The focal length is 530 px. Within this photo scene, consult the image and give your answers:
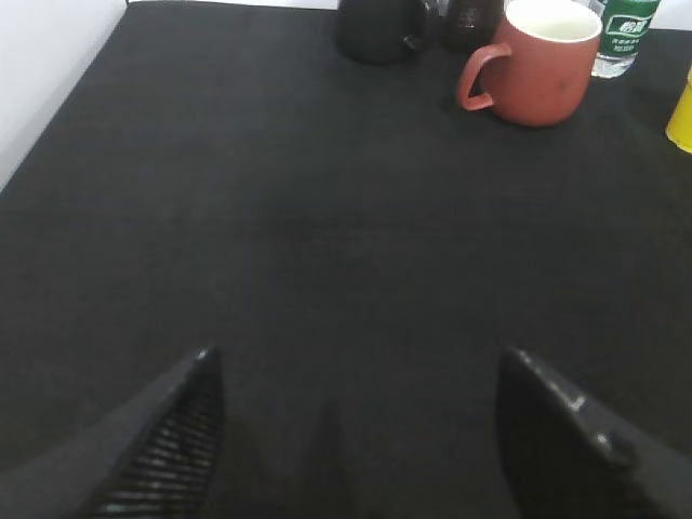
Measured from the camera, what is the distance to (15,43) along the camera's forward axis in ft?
1.487

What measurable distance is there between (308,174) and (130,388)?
202mm

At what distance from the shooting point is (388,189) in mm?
410

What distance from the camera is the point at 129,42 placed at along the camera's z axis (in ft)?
1.782

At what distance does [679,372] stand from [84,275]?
1.211 feet

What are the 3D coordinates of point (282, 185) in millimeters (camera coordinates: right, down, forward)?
(-49, -43, 409)

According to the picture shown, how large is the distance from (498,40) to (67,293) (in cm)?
37.6

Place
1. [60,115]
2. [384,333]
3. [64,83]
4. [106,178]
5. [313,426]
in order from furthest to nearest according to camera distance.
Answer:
[64,83], [60,115], [106,178], [384,333], [313,426]

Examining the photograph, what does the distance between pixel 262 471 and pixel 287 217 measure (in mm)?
177

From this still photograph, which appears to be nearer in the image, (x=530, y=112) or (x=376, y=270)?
(x=376, y=270)

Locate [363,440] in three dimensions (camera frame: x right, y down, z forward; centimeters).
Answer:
(0.9, 10.5, 28.1)

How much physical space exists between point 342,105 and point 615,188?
0.239 meters

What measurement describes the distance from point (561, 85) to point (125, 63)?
0.398 metres

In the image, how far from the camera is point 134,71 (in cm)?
50.7

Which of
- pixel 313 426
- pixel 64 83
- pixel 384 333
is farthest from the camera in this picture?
pixel 64 83

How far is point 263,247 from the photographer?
1.204 ft

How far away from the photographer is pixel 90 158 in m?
0.422

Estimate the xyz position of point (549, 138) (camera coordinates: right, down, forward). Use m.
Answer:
(0.175, -0.088, 0.460)

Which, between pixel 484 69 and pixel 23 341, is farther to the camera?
pixel 484 69

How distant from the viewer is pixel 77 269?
348 mm

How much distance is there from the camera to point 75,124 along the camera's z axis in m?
0.450

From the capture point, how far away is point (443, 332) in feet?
1.070
